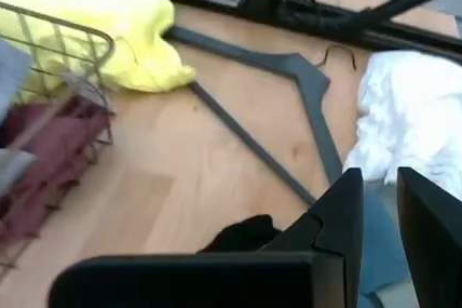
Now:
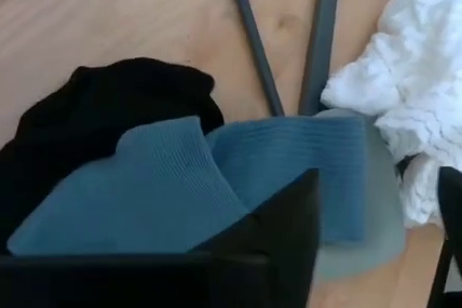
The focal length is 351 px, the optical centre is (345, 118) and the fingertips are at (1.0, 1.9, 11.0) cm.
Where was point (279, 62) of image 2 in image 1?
[306, 178]
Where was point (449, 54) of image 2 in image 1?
[401, 111]
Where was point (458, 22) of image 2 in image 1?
[398, 83]
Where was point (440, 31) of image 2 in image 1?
[392, 96]
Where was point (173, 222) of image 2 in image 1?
out of view
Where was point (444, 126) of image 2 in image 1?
[425, 160]
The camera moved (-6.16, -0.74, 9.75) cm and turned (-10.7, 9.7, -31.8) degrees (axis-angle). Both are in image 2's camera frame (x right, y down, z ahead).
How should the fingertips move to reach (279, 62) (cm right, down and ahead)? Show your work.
Same point in image 1: (306, 178)
Lens distortion: small
With the camera's turn undone = (306, 178) rotated by (10.7, -9.7, 31.8) degrees = (239, 69)
Shift in x = 239 - 279 = -40 px
Pixels from centre = 239 - 345 = -106 px
Depth = (focal length * move right - pixels from centre * move ahead) / shift = (351 * (-6.16) - (-106) * 9.75) / (-40) = (-2162.16 - (-1033.5)) / (-40) = -1128.66 / (-40) = 28.2 cm
Right of the camera = (x - centre x) * depth / focal length = (279 - 345) * 28.2 / 351 = -5.3 cm
Down from the camera = (y - centre y) * depth / focal length = (62 - 118) * 28.2 / 351 = -4.5 cm
From the fingertips = (right, down, depth) - fingertips = (-5.3, -4.5, 28.2) - (1.0, 1.9, 11.0) = (-6.3, -6.4, 17.2) cm
Between the fingers? no
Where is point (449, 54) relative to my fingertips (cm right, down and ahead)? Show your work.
Same point in image 1: (401, 111)
Lens distortion: small
With the camera's turn undone = (401, 111) rotated by (10.7, -9.7, 31.8) degrees = (357, 63)
Shift in x = 357 - 449 = -92 px
Pixels from centre = 357 - 345 = 12 px
Depth = (focal length * move right - pixels from centre * move ahead) / shift = (351 * (-6.16) - 12 * 9.75) / (-92) = (-2162.16 - 117) / (-92) = -2279.16 / (-92) = 24.8 cm
Right of the camera = (x - centre x) * depth / focal length = (449 - 345) * 24.8 / 351 = 7.3 cm
Down from the camera = (y - centre y) * depth / focal length = (54 - 118) * 24.8 / 351 = -4.5 cm
From the fingertips = (right, down, depth) - fingertips = (7.3, -4.5, 24.8) - (1.0, 1.9, 11.0) = (6.3, -6.4, 13.8) cm
Between the fingers? no
